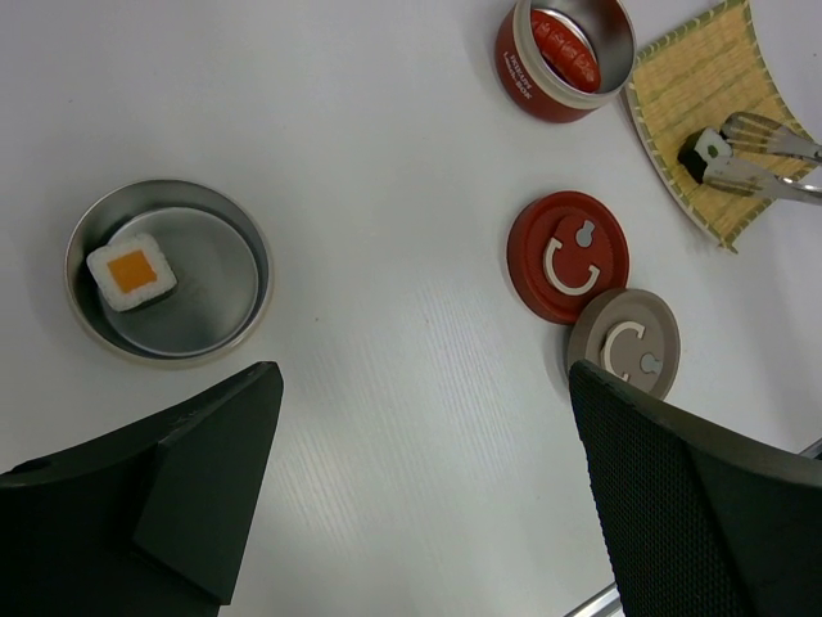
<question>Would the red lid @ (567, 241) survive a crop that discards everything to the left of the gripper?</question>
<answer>yes</answer>
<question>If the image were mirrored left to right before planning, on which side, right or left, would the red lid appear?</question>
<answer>left</answer>
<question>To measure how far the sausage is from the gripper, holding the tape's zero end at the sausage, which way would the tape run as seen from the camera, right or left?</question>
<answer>left</answer>
